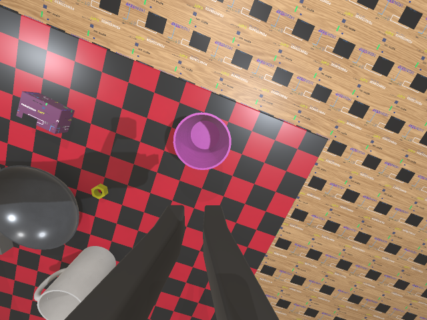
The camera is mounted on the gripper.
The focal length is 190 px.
How long would a straight line from the nut at <97, 193> to the bowl at <36, 208> be in cm? Round it.

14 cm

Determine whether the cup at <202, 141> is positioned at a distance of less than 20 cm from the camera. (Y/N)

N

Any idea how far pixel <418, 251> is from the box at <44, 112> in cm? Round it.

229 cm

